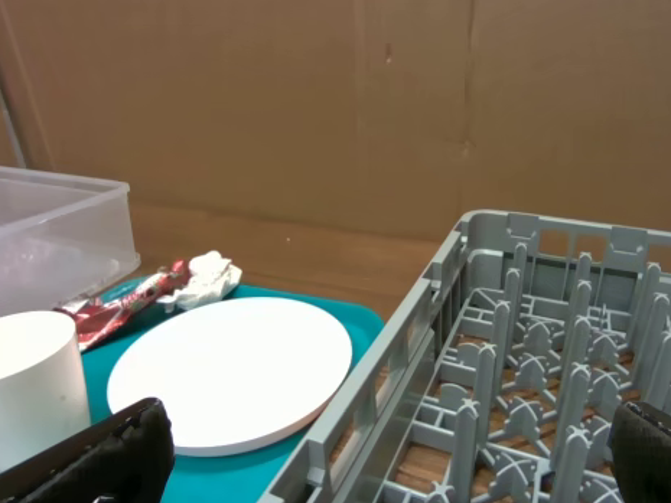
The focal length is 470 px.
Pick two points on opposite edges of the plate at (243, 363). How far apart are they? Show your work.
Physical size ≈ 18.3 cm
Edges: (111, 409), (350, 345)
Size in pixels = √((350 − 111)² + (409 − 345)²) = 247 px
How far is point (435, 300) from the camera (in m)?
0.360
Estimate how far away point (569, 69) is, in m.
0.524
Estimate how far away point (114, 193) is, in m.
0.517
